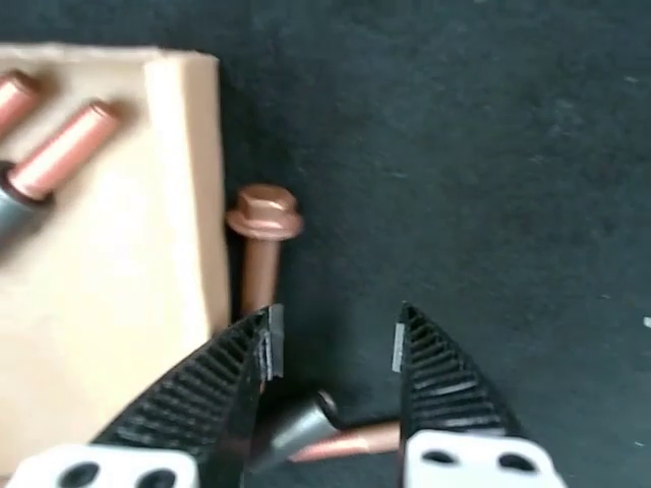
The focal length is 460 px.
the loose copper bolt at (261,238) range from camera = 5.4 inches
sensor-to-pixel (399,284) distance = 5.9 inches
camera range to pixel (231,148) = 5.2 inches
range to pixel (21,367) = 7.0 inches
